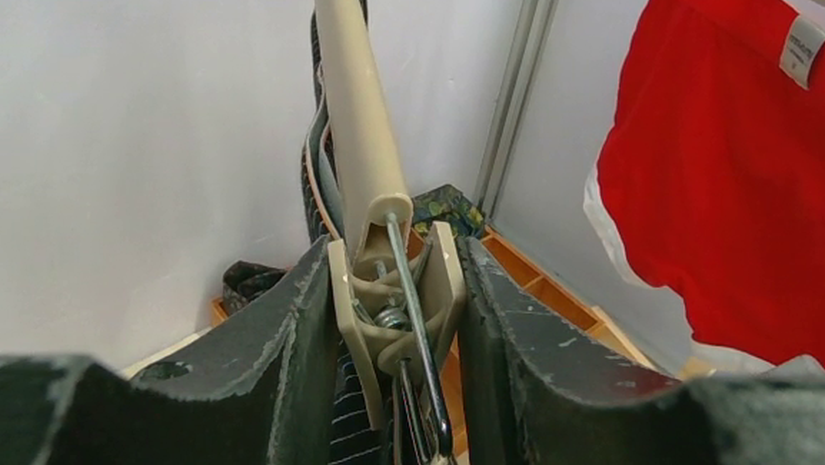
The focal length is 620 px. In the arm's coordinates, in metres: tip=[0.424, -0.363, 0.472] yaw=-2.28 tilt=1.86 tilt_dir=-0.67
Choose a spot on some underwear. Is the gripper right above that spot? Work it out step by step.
Underwear: pixel (799, 201)
Spot straight below the gripper: (399, 253)
Gap right in the picture ≈ 0.242 m
Gap up in the picture ≈ 0.175 m
Picture right, in the arm's axes = (cos(yaw), sin(yaw)) = (cos(-2.28), sin(-2.28)) = (-0.651, -0.759)
Picture up, in the arm's axes = (-sin(yaw), cos(yaw)) = (0.759, -0.651)
Move = gap right * picture right + gap up * picture up = 0.242 * (-0.651, -0.759) + 0.175 * (0.759, -0.651) = (-0.025, -0.298) m
Goal = tip + move = (0.424, -0.363) + (-0.025, -0.298) = (0.399, -0.661) m
Distance to move = sqrt((-0.025)^2 + (-0.298)^2) = 0.299 m
Lined up (within 0.02 m)? 0.299 >= 0.02, so no
